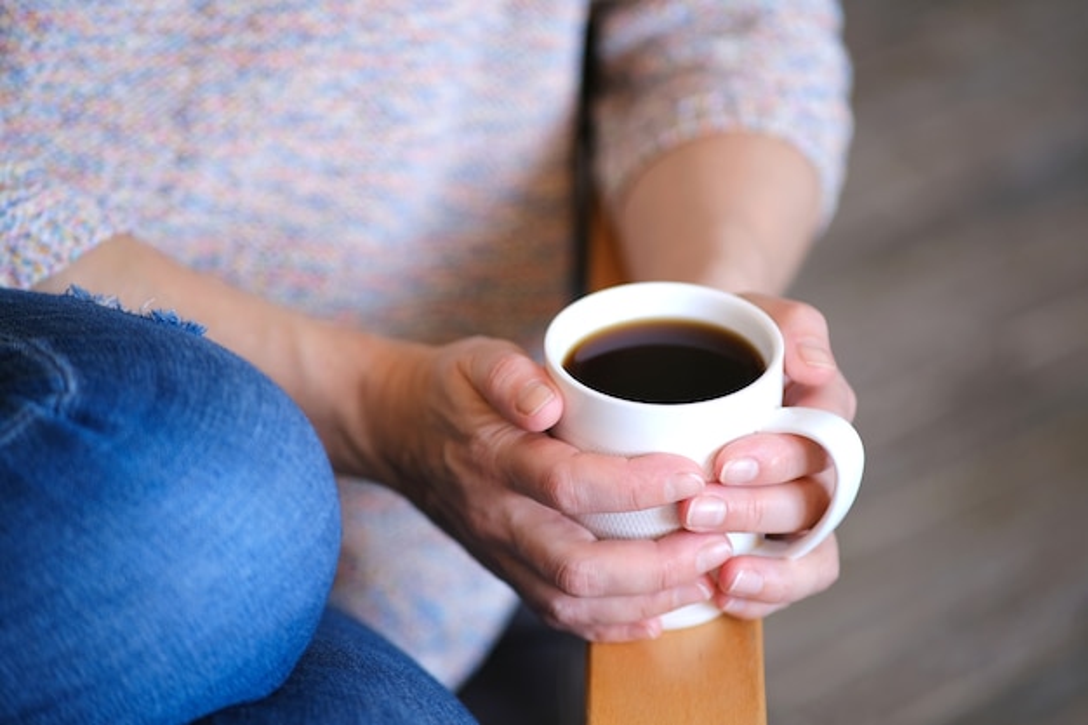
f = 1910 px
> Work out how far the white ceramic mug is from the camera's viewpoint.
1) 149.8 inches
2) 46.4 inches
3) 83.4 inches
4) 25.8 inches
4
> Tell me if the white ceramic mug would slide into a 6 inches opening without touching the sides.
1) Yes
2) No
1
